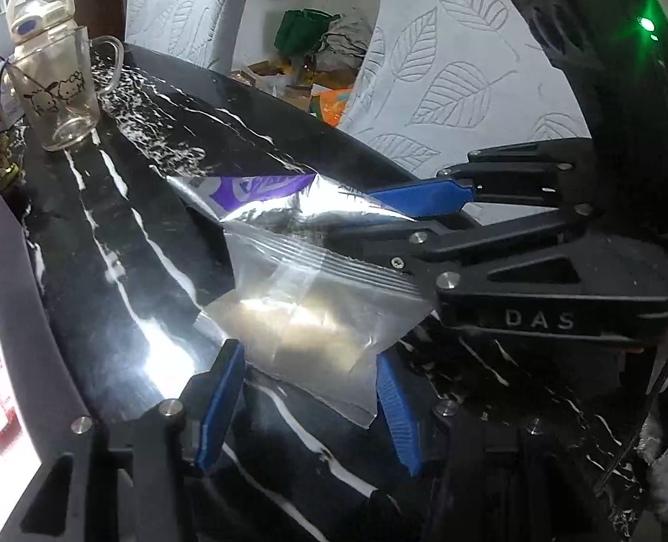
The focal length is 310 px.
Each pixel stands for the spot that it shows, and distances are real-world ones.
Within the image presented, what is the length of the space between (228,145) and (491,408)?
248 mm

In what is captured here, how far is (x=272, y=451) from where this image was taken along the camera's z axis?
0.113 m

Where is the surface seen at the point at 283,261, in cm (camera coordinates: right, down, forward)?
(-1.8, -0.3, 11.2)

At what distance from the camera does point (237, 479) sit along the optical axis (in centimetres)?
10.3

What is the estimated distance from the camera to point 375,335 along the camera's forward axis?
111mm

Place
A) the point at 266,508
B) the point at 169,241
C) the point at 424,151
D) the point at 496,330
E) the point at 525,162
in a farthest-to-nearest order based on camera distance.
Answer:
the point at 424,151 > the point at 169,241 > the point at 525,162 > the point at 266,508 > the point at 496,330

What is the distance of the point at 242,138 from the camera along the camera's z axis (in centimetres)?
22.5

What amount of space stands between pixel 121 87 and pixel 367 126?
35.9cm

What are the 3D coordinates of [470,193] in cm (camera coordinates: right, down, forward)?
(6.6, -3.6, 13.6)

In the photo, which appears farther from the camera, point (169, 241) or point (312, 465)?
point (169, 241)

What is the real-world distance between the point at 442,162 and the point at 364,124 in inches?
5.29

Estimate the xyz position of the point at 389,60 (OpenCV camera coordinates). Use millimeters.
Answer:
(89, -310, 380)

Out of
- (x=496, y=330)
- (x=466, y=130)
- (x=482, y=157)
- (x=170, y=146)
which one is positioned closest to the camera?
(x=496, y=330)

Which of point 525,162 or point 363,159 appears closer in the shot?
point 525,162

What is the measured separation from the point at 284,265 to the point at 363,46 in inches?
73.47

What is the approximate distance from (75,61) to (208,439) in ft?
0.992

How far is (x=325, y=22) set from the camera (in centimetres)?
144.1

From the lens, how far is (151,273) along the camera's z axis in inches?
5.85

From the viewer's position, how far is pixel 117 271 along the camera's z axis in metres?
0.145

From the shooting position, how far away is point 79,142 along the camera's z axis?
8.07 inches

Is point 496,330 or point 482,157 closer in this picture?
point 496,330

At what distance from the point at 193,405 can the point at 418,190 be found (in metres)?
0.131

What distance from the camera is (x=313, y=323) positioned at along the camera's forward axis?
109 millimetres
